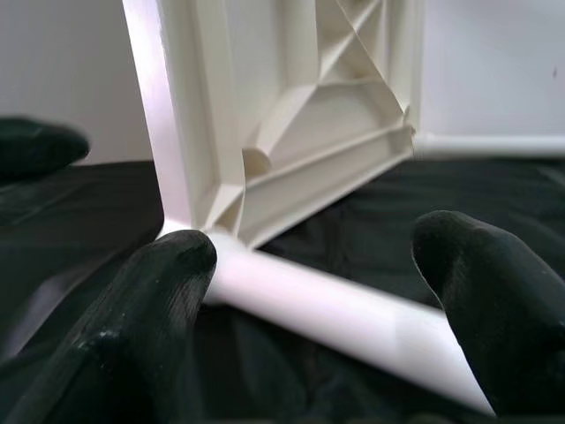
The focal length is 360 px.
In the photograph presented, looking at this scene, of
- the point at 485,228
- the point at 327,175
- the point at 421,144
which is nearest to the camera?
the point at 485,228

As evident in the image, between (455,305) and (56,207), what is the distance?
51.0 cm

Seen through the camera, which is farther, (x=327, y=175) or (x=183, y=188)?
(x=327, y=175)

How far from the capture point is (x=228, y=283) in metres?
0.217

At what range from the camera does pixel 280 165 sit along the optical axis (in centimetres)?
32.1

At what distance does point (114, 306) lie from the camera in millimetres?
61

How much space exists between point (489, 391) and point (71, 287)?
0.286 m

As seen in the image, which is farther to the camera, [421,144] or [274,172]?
[421,144]

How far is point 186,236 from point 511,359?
73 millimetres

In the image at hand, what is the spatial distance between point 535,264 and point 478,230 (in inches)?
0.56

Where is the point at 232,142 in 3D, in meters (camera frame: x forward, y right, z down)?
(0.271, -0.039, -0.050)

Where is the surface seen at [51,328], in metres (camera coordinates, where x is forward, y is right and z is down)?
(0.226, -0.149, 0.077)

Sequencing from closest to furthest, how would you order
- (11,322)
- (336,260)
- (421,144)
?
(11,322) → (336,260) → (421,144)

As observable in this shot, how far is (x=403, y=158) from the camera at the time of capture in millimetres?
581

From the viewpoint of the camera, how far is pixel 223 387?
0.183m

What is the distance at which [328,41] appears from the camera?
0.368m

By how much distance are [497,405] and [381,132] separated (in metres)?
0.473

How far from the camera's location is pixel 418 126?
1.976 feet

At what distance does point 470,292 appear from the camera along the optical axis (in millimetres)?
75

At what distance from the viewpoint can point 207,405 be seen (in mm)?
173

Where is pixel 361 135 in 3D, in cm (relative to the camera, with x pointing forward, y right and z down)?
(46.3, 10.0, -9.4)

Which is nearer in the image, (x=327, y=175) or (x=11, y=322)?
(x=11, y=322)

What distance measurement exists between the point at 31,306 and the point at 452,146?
23.07 inches
